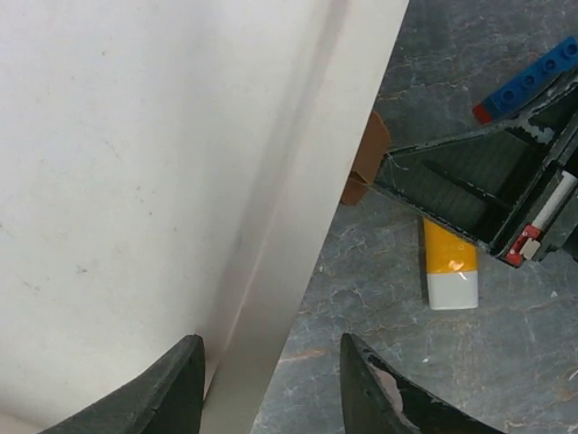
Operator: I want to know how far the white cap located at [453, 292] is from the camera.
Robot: 14.3 in
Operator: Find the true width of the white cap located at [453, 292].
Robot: 1.4 in
